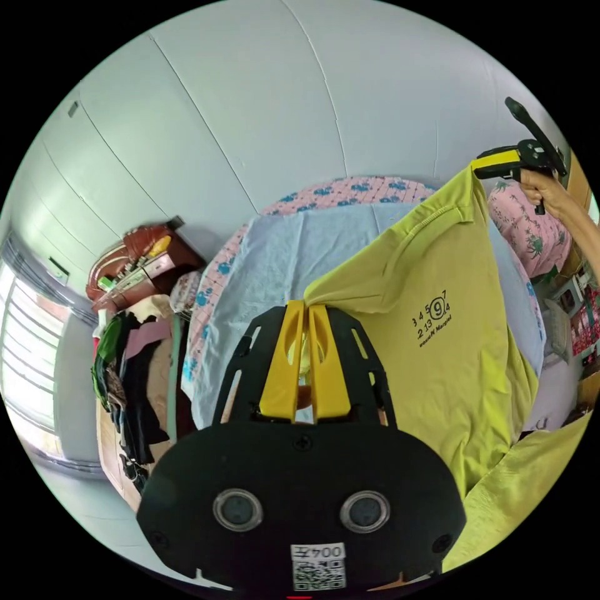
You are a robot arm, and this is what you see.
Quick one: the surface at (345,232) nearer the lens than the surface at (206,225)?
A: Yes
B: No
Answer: A
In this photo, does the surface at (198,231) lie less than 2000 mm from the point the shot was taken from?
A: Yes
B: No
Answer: A
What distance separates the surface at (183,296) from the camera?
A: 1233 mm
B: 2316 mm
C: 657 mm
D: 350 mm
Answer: A
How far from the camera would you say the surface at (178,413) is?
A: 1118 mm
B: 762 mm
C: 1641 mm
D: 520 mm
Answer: A
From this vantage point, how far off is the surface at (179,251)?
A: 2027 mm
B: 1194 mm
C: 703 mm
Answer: B
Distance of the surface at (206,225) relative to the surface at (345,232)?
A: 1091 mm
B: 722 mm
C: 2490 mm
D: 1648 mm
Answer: A
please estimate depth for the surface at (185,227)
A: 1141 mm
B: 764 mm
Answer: A
